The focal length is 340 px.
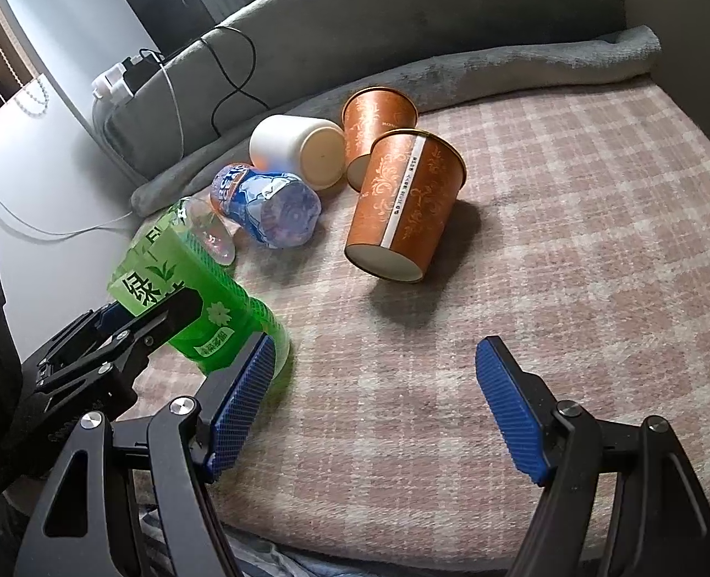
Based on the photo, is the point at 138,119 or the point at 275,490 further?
the point at 138,119

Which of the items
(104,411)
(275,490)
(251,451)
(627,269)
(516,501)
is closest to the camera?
(104,411)

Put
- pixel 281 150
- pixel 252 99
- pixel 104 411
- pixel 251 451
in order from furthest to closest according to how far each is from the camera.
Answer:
pixel 252 99, pixel 281 150, pixel 251 451, pixel 104 411

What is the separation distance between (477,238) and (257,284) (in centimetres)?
19.1

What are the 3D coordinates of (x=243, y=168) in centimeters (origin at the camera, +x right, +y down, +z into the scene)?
(-11.4, -11.9, 31.6)

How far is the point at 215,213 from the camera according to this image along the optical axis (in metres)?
0.33

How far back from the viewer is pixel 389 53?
32.1 centimetres

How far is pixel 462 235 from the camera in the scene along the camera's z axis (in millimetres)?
227

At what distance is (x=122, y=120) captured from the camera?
1.446ft

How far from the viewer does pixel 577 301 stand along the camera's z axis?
162 millimetres

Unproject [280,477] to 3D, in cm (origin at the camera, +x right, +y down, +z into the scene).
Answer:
(-4.7, 11.9, 18.5)

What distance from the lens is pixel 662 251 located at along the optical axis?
14.4 centimetres

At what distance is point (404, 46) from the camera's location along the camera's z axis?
0.31 metres

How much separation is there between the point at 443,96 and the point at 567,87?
0.14 metres

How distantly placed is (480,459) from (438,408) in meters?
0.04

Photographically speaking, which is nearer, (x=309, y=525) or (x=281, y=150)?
(x=309, y=525)

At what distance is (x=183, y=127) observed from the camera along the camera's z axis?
0.45 meters

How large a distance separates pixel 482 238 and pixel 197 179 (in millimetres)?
442

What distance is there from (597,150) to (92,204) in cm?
76.8

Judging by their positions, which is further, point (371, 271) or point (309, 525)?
point (371, 271)

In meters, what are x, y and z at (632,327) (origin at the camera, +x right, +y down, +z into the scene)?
(0.148, 0.026, 0.137)

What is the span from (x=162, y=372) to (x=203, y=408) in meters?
0.26

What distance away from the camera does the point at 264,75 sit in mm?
366
